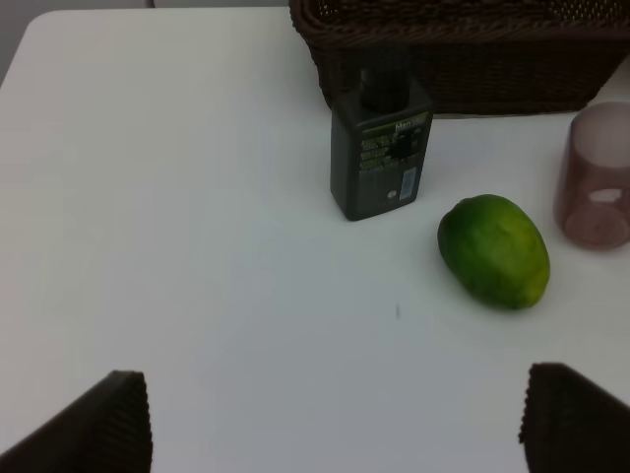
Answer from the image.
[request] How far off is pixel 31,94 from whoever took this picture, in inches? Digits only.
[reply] 19.6
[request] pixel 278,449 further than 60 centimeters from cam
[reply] no
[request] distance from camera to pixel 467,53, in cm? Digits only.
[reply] 40.6
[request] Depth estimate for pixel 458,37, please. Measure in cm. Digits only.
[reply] 38.6
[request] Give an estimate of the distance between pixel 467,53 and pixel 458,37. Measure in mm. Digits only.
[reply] 23
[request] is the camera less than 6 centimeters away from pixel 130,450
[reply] no
